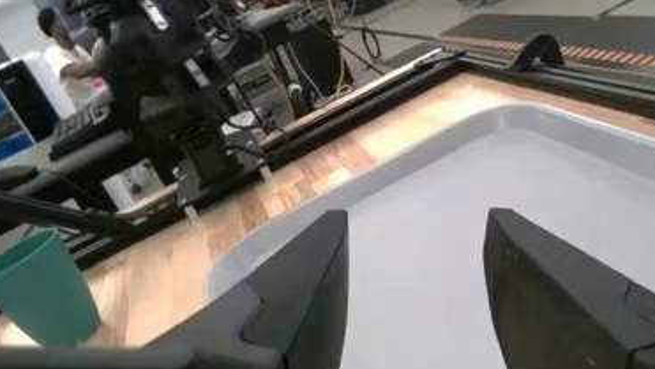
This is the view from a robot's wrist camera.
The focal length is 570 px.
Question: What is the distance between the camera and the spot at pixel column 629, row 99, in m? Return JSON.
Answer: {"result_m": 0.493}

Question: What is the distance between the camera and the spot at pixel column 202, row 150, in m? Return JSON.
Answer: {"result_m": 0.776}

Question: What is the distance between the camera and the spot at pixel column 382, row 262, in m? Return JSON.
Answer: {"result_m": 0.462}

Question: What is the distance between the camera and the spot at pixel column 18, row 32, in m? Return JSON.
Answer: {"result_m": 4.606}

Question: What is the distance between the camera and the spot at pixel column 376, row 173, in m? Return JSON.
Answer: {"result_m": 0.585}

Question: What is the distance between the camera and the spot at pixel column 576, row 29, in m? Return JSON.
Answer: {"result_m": 3.544}

